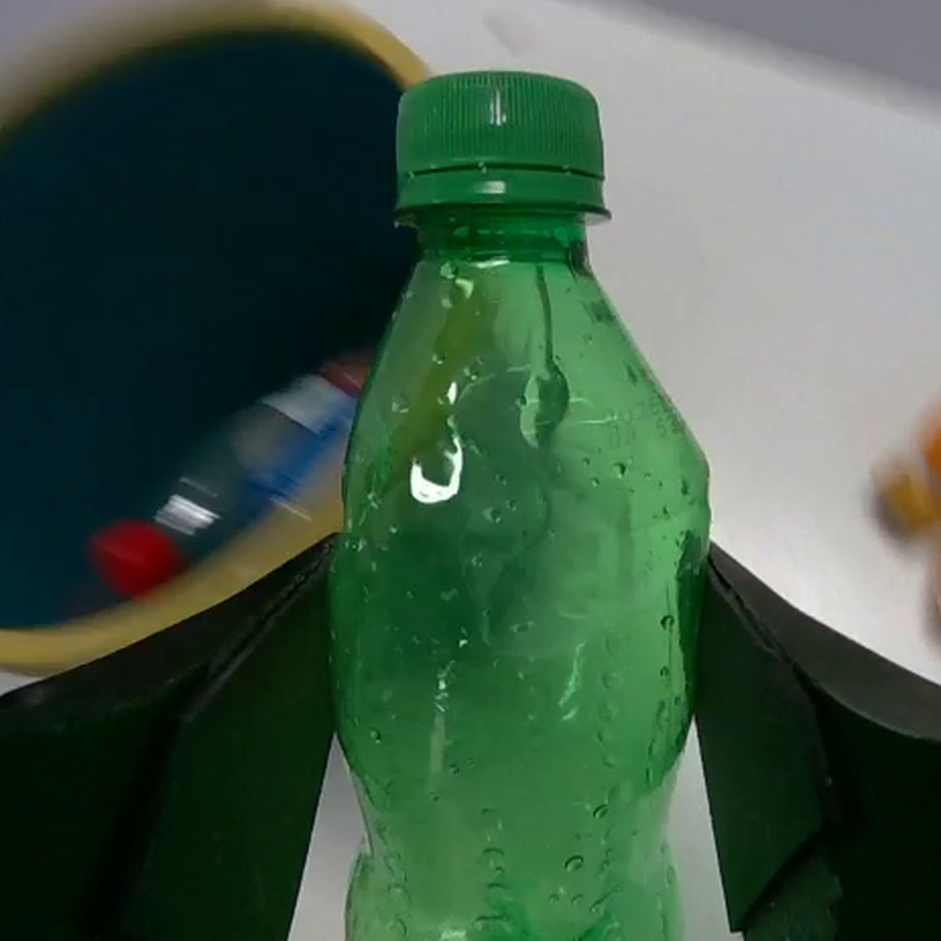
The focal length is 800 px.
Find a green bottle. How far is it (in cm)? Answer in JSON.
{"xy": [525, 545], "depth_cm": 10.3}
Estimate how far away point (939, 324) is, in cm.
47.7
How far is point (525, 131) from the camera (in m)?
0.10
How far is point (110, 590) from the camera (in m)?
0.33
